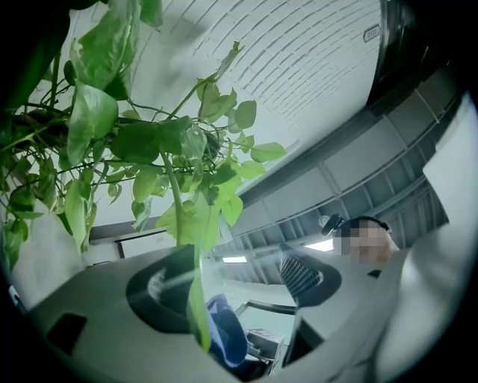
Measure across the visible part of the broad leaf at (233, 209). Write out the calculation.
True size ≈ 10.9 cm
Endpoints: (225, 218), (241, 201)
Size in pixels = √((241 − 225)² + (218 − 201)²) = 23 px
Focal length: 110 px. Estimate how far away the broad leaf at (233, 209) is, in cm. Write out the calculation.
Distance = focal length × true size ÷ size in pixels = 110 × 10.9 ÷ 23 = 52.1 cm
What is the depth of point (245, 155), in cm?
53.8
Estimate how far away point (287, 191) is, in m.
1.99
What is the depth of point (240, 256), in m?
3.46
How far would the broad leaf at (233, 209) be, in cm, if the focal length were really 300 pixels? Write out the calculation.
Distance = focal length × true size ÷ size in pixels = 300 × 10.9 ÷ 23 = 142.2 cm
